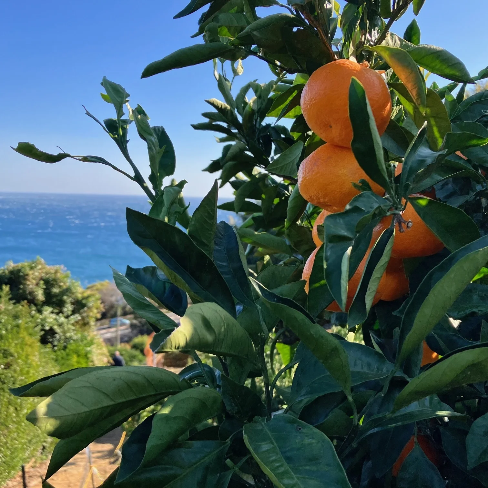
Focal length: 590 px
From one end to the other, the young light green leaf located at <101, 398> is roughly 9.6 cm.
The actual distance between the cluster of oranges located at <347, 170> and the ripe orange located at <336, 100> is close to 5.6 cm.
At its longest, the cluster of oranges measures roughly 19.5 cm.
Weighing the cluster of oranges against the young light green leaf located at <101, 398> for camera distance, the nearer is the young light green leaf.
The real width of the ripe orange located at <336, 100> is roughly 7.0 cm.
